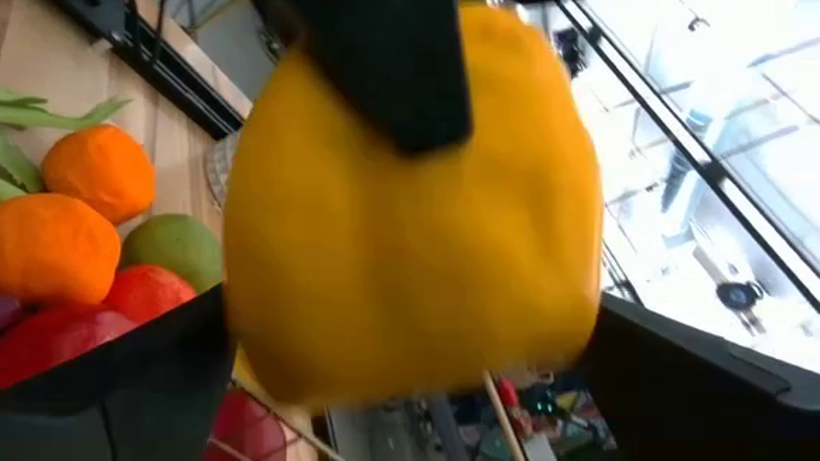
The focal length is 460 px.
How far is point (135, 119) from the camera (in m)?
0.46
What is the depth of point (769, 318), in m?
3.48
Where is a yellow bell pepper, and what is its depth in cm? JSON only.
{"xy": [413, 262], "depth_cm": 7.3}
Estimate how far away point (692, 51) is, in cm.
367.6
